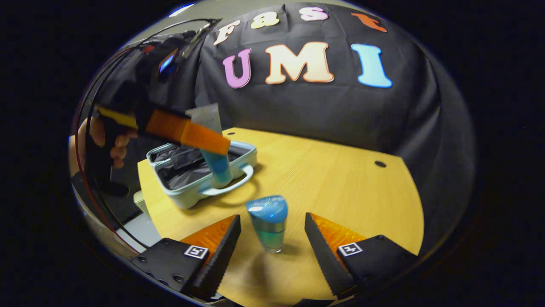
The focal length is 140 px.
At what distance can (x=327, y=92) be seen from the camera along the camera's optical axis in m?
0.57

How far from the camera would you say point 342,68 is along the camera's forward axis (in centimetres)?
47.3

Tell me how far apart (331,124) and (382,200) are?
49.3 cm

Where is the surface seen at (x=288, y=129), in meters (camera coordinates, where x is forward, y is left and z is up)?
(0.771, -0.095, 0.180)

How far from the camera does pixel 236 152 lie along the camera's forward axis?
50.2cm

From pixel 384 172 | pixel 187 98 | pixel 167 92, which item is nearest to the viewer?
pixel 384 172

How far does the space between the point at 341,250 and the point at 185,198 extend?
0.32 meters

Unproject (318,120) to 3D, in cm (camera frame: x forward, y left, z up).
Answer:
(65.6, -24.3, 22.0)

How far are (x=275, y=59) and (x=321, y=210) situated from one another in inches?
32.69

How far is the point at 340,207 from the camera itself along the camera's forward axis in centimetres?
26.4

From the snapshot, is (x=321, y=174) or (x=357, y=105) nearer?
(x=321, y=174)

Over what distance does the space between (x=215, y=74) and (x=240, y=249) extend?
46.08 inches

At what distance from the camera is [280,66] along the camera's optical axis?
1.970 ft

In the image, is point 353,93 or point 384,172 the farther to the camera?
point 353,93

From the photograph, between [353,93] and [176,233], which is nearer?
[176,233]

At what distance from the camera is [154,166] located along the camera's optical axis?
0.32 m

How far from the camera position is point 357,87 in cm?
47.9

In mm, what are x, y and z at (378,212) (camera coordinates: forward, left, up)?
(221, -249, -145)

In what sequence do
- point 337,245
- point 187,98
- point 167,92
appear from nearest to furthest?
point 337,245, point 167,92, point 187,98

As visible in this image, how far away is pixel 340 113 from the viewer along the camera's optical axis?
1.905 ft

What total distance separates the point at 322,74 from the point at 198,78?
3.433 feet

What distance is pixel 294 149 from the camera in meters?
0.60

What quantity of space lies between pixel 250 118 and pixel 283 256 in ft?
2.80
